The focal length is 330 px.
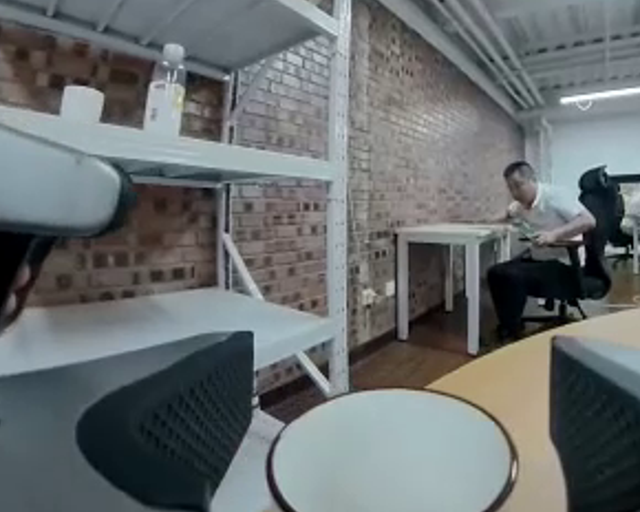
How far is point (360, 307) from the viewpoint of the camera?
6.132 ft

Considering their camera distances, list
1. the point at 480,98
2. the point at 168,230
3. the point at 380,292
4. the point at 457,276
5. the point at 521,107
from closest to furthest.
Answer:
the point at 168,230 → the point at 380,292 → the point at 457,276 → the point at 480,98 → the point at 521,107

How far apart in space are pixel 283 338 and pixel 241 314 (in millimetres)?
223

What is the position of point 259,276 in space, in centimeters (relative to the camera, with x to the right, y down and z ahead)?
(-25.1, 8.9, 143.8)

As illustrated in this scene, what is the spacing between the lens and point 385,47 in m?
1.83

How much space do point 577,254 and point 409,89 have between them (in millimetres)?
1550

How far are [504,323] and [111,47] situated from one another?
2281 mm

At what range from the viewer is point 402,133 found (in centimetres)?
205.0

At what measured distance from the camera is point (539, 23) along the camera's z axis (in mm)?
2280

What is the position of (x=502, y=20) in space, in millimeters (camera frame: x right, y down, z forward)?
(1713, -2277, 2390)

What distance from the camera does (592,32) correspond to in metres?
2.17

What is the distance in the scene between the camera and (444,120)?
2.46 meters

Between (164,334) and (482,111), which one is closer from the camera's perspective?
(164,334)

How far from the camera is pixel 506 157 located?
3.74 metres

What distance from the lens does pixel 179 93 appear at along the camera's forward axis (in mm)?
568

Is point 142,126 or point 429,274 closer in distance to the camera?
point 142,126

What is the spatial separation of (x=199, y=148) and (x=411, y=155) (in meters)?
1.83

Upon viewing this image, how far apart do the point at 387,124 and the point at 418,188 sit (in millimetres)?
544

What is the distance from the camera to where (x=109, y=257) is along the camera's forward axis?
104.6cm

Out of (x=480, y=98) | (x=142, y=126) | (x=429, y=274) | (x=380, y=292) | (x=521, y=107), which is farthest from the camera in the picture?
(x=521, y=107)

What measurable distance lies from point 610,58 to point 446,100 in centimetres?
228.9

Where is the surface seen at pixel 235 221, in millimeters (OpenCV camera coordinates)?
(-337, -128, 1346)

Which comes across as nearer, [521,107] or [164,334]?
[164,334]
